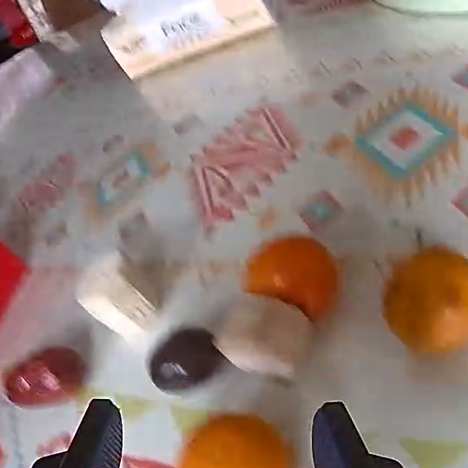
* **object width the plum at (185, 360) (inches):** 1.1
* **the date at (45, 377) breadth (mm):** 25
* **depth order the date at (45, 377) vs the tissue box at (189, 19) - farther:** tissue box
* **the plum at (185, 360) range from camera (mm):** 181
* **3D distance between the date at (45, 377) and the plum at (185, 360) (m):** 0.074
